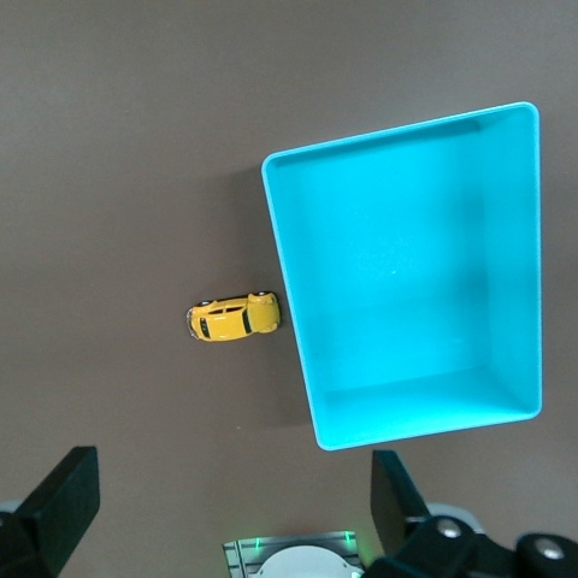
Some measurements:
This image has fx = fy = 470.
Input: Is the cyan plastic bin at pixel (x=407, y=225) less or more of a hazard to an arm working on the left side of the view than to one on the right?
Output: Less
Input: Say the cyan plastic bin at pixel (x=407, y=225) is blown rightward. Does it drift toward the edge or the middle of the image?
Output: The edge
